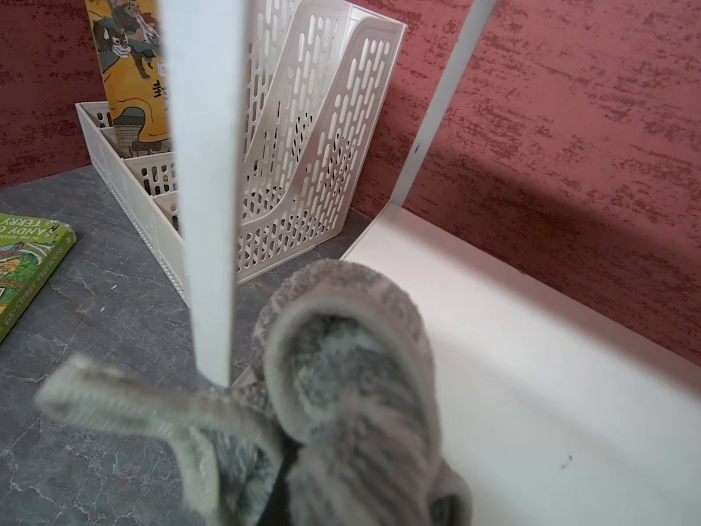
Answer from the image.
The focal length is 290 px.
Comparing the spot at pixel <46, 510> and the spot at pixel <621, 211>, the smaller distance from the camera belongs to the spot at pixel <46, 510>.
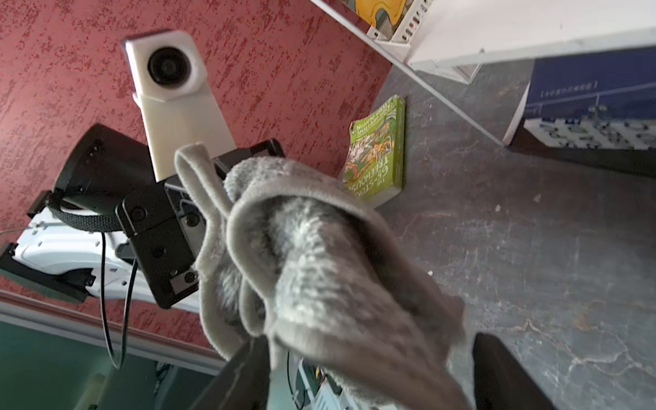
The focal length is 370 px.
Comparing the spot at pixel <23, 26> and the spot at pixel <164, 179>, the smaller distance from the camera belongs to the spot at pixel <164, 179>.
